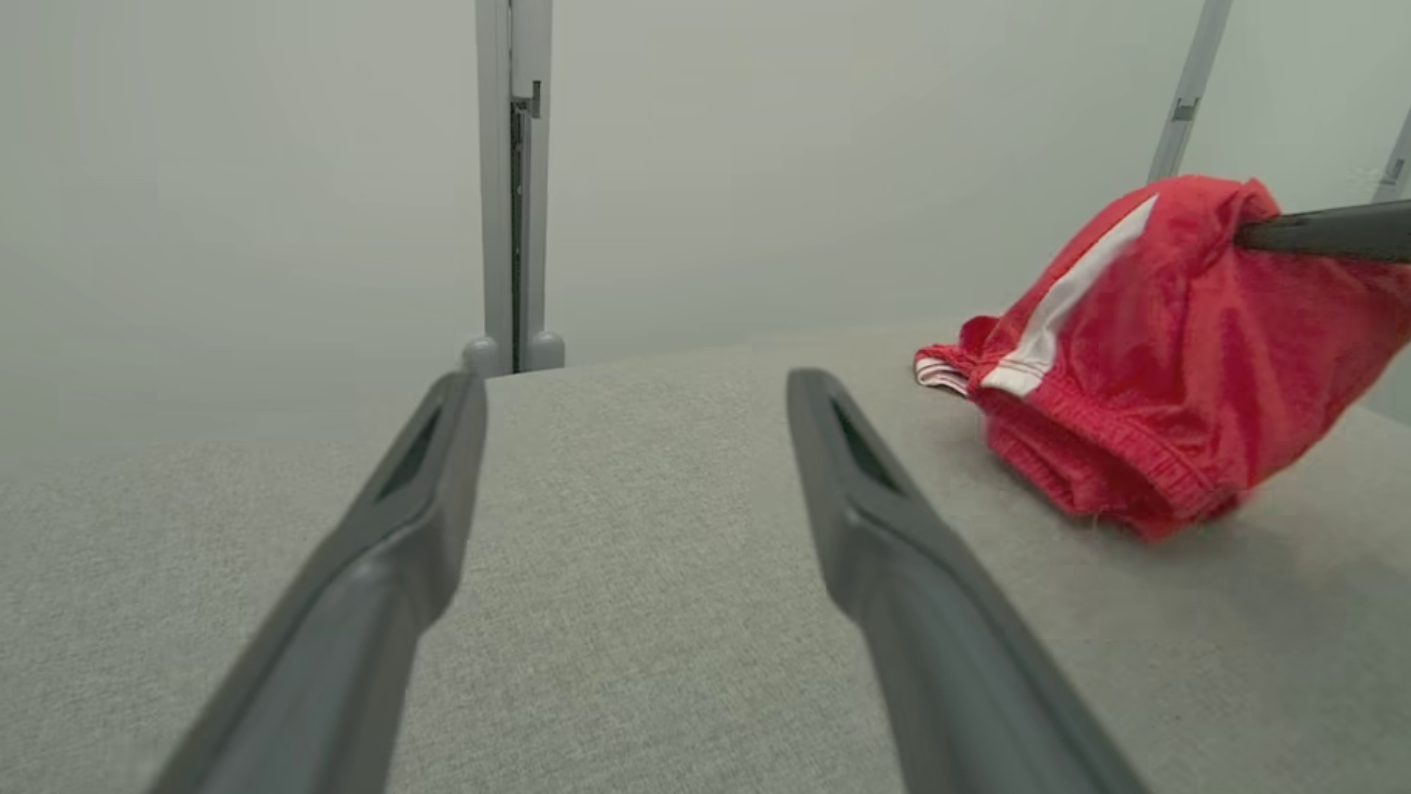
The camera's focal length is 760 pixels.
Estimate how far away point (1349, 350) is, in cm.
31.4
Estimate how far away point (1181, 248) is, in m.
0.320
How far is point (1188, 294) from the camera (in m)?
0.324
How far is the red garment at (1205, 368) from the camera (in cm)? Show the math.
True size ~ 13.5 cm
Endpoints: (1087, 225), (1285, 465)
Apparent size = sqrt((1285 - 1087)**2 + (465 - 225)**2) = 311 px
Depth = focal length * true size / apparent size = 760 * 13.5 / 311 = 33.0 cm
